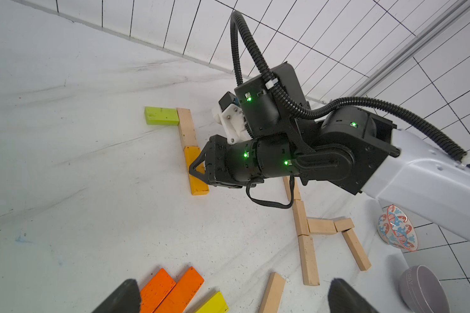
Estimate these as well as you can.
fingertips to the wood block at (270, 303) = right by 6.8 cm, down by 25.9 cm, forward by 15.8 cm
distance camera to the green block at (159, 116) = 40.7 cm
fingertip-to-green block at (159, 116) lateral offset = left by 13.4 cm
